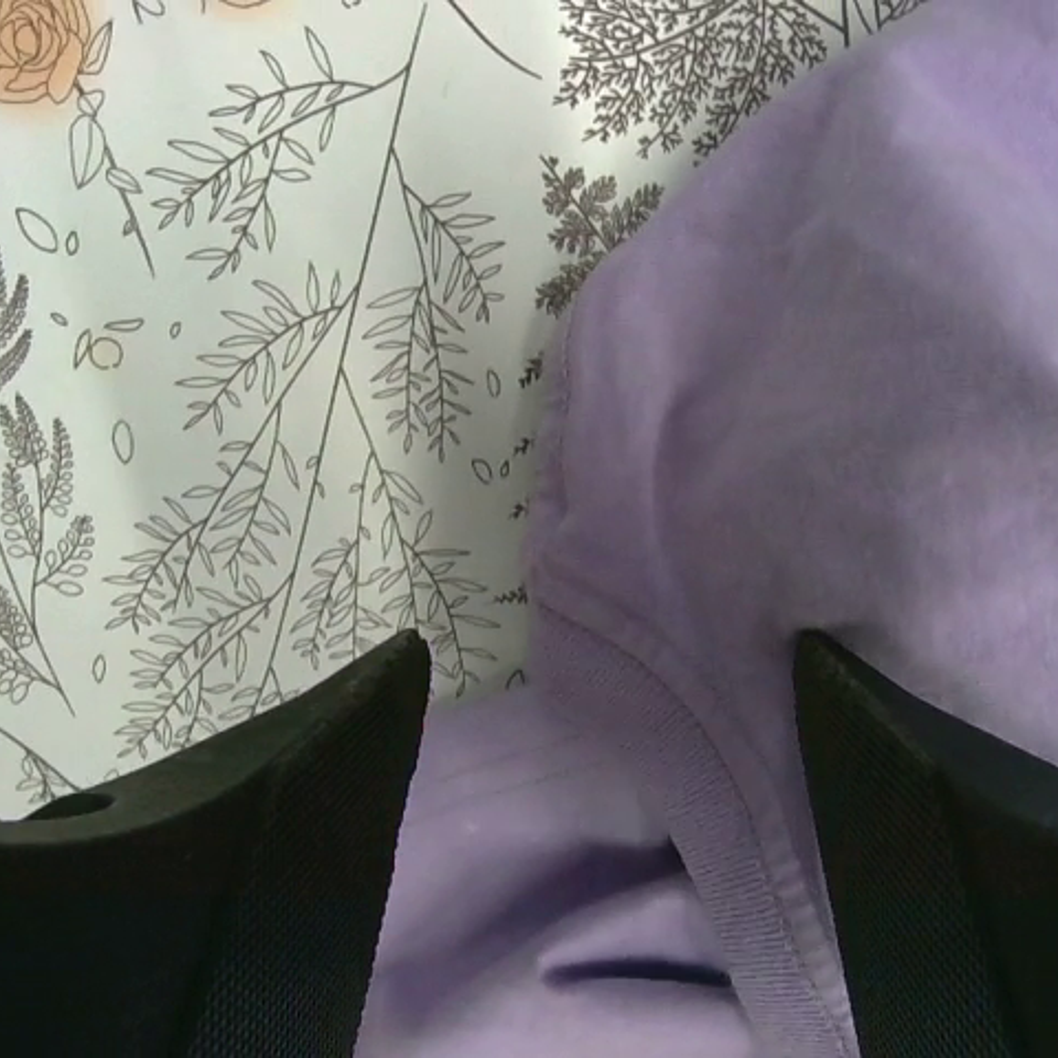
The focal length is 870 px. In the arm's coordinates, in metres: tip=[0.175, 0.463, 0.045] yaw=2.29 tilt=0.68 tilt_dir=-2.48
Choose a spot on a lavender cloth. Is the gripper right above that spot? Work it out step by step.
Lavender cloth: at (968, 331)
Going straight down, the gripper lands at: (606, 634)
Error right in the picture ≈ 0.048 m
Error up in the picture ≈ 0.053 m
Picture right, in the arm's axes = (cos(yaw), sin(yaw)) = (cos(2.29), sin(2.29)) = (-0.659, 0.752)
Picture up, in the arm's axes = (-sin(yaw), cos(yaw)) = (-0.752, -0.659)
Move = error right × picture right + error up × picture up = 0.048 × (-0.659, 0.752) + 0.053 × (-0.752, -0.659) = (-0.071, 0.001) m
New position = tip + move = (0.175, 0.463) + (-0.071, 0.001) = (0.104, 0.464) m
Length of the move = √((-0.071)² + 0.001²) = 0.071 m
Lined up (within 0.02 m)? 0.071 ≥ 0.02, so no
